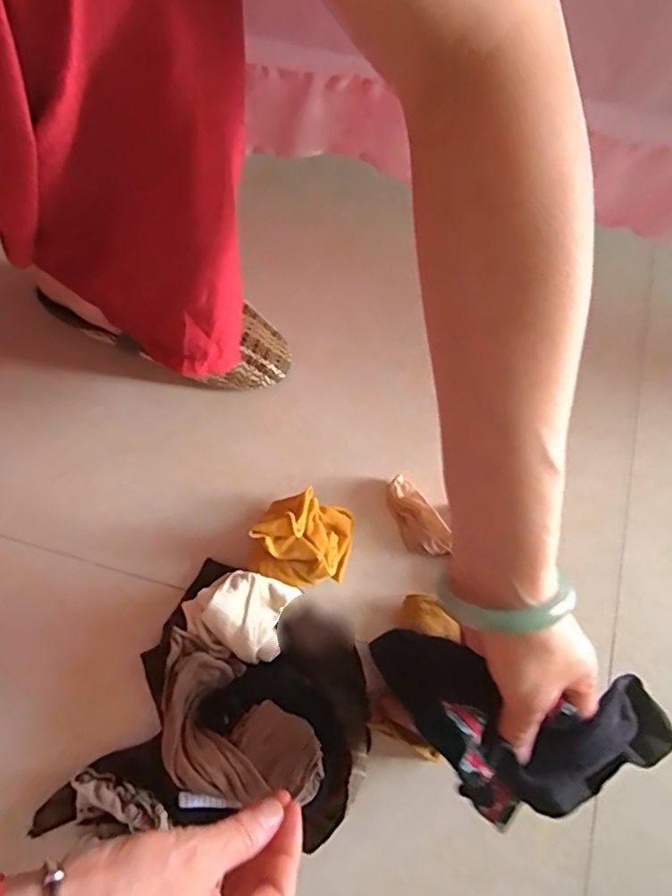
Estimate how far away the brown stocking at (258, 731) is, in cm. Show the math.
Edges: (199, 623), (199, 807)
True size ≈ 12.3 cm
Size in the image = 807 - 623 = 184 px
Focal length ≈ 560 px
Depth = focal length * true size / size in the image = 560 * 12.3 / 184 = 37.4 cm
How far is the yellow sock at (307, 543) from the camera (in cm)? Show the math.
Edges: (248, 535), (353, 535)
True size ≈ 8.1 cm
Size in the image = 353 - 248 = 105 px
Depth = focal length * true size / size in the image = 560 * 8.1 / 105 = 43.2 cm
